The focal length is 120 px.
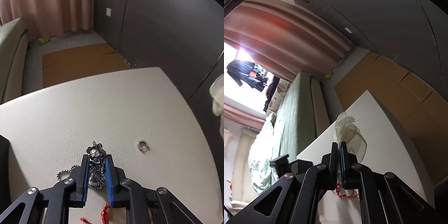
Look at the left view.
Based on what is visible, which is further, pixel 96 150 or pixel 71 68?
pixel 71 68

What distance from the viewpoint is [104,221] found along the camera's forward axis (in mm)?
94

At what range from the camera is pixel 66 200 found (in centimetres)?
5.6

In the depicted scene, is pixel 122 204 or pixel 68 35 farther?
pixel 68 35

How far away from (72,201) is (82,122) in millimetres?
113

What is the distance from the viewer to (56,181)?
11.4 cm

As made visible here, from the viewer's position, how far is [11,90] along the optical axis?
17.57 inches

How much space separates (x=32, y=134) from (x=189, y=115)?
0.26m

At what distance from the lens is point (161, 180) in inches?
5.19

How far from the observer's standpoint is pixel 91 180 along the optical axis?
113 millimetres

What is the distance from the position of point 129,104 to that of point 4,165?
202mm

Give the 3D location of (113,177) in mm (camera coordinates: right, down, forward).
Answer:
(2, 47, 79)

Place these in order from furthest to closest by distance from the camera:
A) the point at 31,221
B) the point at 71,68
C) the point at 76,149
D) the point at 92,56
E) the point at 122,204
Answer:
1. the point at 92,56
2. the point at 71,68
3. the point at 76,149
4. the point at 122,204
5. the point at 31,221

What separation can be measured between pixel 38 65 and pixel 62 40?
0.52 meters

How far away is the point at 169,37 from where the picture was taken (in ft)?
1.67

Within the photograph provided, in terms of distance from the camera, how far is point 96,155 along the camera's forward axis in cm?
11.0

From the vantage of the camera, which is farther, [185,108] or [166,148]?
[185,108]

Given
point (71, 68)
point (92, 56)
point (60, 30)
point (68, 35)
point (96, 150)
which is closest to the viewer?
point (96, 150)

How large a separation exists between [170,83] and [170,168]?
0.17m

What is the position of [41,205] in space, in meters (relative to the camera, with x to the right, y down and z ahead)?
(-0.044, 0.060, 0.050)

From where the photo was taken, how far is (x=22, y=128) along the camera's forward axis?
0.464ft

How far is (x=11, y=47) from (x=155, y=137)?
896 mm

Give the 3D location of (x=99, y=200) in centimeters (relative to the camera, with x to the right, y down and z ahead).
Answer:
(-1.1, 10.0, 11.1)
